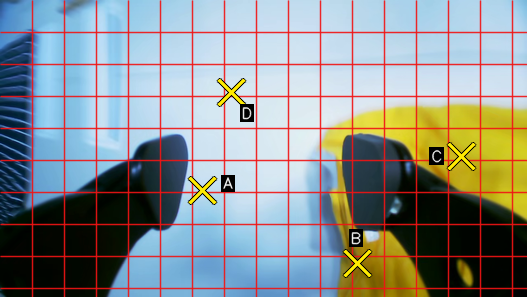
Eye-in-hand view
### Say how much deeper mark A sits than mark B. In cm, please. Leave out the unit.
10

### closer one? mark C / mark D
mark C

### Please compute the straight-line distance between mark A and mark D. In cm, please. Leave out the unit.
14

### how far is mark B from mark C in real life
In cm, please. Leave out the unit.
13

